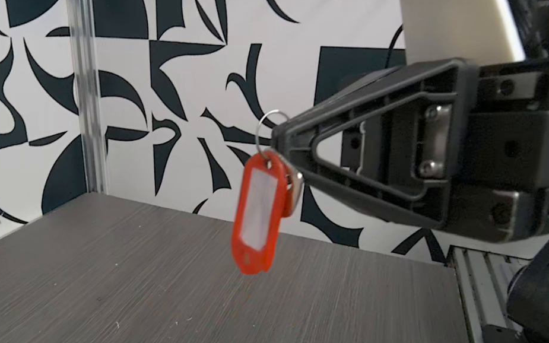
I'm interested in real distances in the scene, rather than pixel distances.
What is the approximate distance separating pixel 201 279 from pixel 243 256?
0.436 metres

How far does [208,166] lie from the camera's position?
31.92 inches

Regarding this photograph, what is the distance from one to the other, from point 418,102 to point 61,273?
541 mm

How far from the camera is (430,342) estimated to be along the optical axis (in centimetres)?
49.5

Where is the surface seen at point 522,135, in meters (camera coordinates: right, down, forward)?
(0.092, -0.011, 0.173)

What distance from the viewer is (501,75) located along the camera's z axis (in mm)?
189

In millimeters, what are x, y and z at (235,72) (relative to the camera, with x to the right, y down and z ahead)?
(-76, -165, 748)

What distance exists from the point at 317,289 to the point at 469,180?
1.358ft

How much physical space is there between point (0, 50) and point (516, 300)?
2.565 ft

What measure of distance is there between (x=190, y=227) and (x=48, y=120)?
35.5 cm

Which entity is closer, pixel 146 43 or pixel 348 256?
pixel 348 256

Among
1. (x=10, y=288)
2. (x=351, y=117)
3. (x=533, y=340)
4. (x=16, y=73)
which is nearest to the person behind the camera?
(x=351, y=117)

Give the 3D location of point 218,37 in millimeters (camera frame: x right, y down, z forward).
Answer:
(-108, -222, 741)

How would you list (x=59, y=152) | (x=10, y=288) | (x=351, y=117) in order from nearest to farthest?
1. (x=351, y=117)
2. (x=10, y=288)
3. (x=59, y=152)

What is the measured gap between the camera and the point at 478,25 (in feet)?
0.646

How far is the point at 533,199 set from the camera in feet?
0.569

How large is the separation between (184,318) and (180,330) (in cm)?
2.1

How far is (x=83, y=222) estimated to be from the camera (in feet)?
2.274

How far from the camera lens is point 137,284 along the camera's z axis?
1.746ft

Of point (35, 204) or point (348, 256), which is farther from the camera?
point (35, 204)

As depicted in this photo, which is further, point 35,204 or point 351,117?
point 35,204

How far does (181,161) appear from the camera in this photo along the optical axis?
32.44 inches

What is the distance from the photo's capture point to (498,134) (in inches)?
7.08
